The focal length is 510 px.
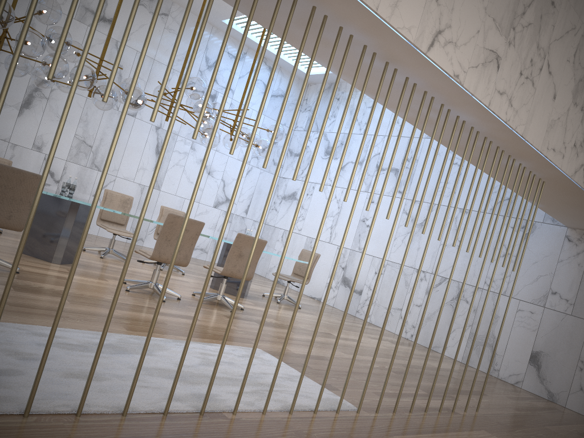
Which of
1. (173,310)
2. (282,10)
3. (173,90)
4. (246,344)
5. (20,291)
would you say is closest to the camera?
(282,10)

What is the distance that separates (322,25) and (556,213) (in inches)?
207

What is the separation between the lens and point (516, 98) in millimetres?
4036

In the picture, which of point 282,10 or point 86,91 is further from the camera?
point 86,91

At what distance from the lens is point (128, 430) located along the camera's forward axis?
8.07ft

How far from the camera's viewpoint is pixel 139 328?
4344 mm

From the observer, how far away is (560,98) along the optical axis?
452cm

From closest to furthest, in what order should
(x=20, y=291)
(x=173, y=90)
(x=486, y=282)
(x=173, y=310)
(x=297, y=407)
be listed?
(x=297, y=407), (x=20, y=291), (x=173, y=310), (x=486, y=282), (x=173, y=90)

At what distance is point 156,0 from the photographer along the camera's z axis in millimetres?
10090

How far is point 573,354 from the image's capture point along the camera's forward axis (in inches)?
280

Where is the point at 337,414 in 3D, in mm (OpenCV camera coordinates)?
(335, 1425, 3689)

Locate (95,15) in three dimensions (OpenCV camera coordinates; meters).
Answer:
(-0.85, -0.88, 2.19)

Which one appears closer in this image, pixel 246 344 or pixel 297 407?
pixel 297 407

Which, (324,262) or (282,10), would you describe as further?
(324,262)

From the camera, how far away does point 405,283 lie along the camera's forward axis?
9.38 metres

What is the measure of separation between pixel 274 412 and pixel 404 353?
449 cm

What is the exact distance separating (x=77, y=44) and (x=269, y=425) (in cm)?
555

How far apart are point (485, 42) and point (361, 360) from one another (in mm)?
3737

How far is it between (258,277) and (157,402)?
9.01 m

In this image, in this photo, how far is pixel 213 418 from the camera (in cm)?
292

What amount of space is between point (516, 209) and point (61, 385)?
7432mm

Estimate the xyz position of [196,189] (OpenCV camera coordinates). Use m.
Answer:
(-0.50, -0.15, 2.64)

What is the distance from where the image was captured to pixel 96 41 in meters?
9.51
